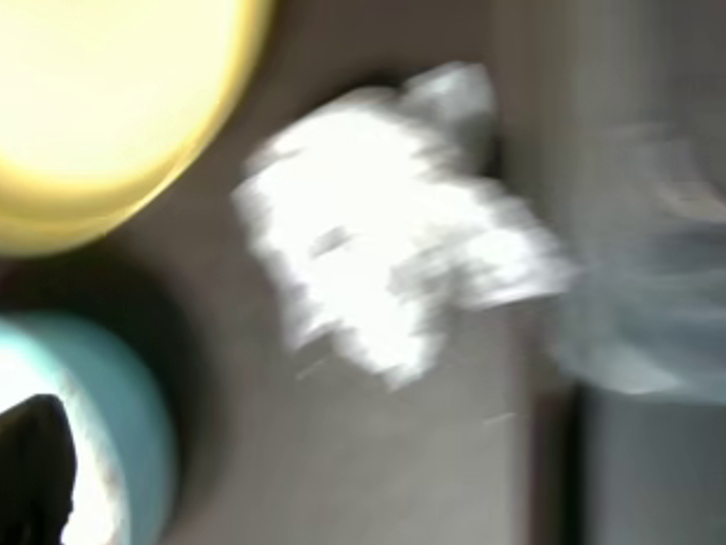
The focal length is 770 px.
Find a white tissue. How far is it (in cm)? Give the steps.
Position in the image: (390, 237)
Endpoints: (340, 100), (442, 336)
Span in pixels = √((442 − 340)² + (336 − 100)²) = 257 px
Actual span ≈ 7.9 cm
Depth = focal length × actual span ÷ span in pixels = 770 × 7.9 ÷ 257 = 23.7 cm
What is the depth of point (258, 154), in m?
0.252
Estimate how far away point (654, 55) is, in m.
0.208
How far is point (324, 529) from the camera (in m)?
0.256
